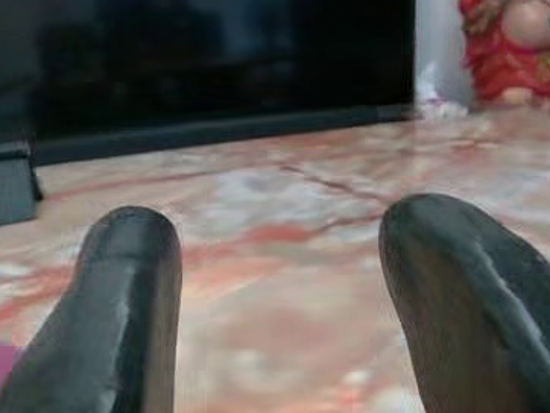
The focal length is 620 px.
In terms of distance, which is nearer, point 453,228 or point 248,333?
point 453,228

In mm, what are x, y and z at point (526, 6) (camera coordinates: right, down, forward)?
(530, -424, 1393)

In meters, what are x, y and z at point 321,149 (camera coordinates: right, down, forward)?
(0.056, -0.072, 0.794)

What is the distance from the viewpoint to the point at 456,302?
0.079m

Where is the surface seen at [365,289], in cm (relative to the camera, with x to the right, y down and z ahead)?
(6.0, 5.7, 42.2)

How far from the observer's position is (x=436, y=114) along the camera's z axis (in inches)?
58.45

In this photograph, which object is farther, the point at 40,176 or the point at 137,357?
the point at 40,176

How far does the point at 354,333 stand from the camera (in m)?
0.369

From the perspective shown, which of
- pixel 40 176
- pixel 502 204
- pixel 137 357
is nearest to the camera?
pixel 137 357

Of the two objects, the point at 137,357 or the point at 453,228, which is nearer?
the point at 137,357

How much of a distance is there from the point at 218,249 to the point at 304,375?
19.7cm

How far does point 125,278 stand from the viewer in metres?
0.072

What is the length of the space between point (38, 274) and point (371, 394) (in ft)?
0.993

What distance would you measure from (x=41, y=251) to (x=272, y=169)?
291 mm

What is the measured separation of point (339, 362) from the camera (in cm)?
34.1

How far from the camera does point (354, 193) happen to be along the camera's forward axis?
2.014 feet

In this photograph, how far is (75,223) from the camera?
0.598 metres

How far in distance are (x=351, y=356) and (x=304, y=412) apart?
0.183 feet

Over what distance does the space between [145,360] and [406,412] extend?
0.860ft

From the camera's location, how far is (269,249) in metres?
0.500

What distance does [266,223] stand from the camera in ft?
1.813

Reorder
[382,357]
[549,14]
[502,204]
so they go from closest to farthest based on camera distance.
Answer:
[382,357], [502,204], [549,14]

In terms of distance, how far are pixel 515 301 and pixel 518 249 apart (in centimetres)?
1.3
